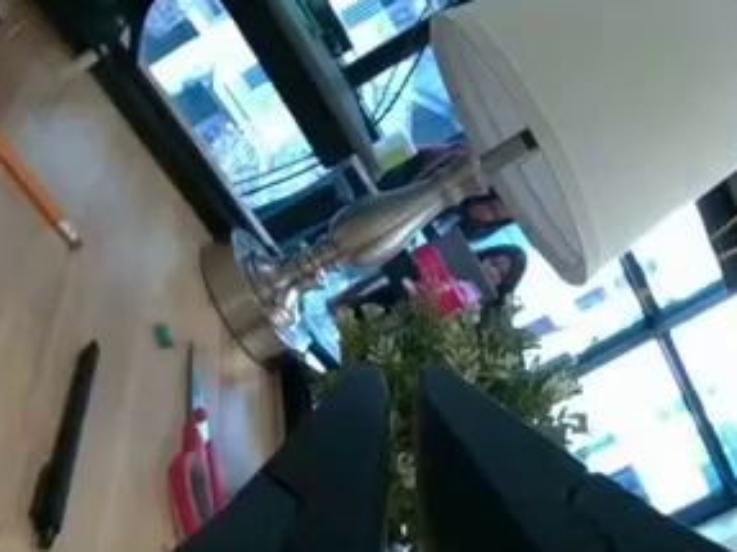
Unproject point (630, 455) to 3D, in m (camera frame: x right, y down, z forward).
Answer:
(1.172, 0.808, 3.825)

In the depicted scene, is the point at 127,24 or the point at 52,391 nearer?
the point at 52,391

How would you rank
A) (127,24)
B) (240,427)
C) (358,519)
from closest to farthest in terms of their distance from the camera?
(358,519) < (240,427) < (127,24)

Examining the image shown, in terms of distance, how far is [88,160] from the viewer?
582mm

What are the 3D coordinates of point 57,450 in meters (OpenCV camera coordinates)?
(-0.141, 0.079, 0.371)

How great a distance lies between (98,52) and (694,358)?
11.304ft

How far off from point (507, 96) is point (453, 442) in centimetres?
57.6

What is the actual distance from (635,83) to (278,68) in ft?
1.89

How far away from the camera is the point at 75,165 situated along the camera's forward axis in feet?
1.81

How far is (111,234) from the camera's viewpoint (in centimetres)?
55.5

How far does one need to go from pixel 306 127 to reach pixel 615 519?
3.435ft

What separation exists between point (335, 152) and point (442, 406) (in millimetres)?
1024

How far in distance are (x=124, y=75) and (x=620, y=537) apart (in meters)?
0.70

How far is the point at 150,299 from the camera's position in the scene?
1.836 feet

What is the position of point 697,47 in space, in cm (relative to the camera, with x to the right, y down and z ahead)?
(22.8, -16.0, 58.6)

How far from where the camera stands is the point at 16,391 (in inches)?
14.38

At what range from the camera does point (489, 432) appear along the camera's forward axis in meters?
0.08

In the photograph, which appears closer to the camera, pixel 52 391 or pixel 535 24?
pixel 52 391

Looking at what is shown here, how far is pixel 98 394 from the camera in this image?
0.43 metres

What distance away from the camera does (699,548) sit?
0.06m

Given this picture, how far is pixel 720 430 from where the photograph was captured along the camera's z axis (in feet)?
12.48

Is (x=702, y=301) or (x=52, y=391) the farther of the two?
(x=702, y=301)

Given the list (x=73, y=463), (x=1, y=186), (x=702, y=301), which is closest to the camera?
(x=73, y=463)
